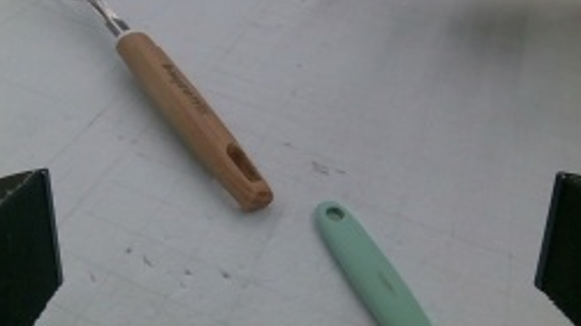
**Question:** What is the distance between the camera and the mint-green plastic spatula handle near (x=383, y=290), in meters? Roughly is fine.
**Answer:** 0.19 m

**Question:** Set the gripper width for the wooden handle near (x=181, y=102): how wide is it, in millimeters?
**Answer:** 18 mm

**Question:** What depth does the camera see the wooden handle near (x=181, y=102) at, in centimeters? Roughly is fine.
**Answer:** 24 cm

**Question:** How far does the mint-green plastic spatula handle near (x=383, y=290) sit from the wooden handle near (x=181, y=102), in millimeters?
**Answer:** 121 mm

